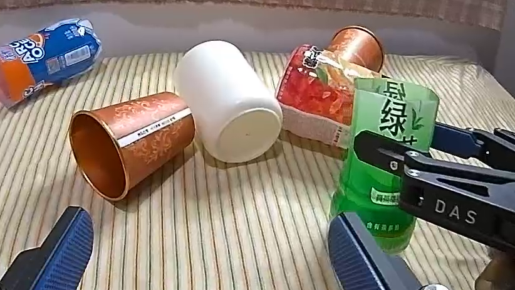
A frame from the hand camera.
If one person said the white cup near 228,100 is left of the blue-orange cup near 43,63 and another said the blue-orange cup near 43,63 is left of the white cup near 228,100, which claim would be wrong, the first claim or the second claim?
the first claim
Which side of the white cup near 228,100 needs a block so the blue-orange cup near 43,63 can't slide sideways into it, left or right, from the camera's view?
left
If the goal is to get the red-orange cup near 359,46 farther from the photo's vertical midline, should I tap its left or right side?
left
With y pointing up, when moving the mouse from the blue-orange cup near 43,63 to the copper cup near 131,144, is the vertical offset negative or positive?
negative
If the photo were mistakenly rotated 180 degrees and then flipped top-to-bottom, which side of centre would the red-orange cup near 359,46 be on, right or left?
left
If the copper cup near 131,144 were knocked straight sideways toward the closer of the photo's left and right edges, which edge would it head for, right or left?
left
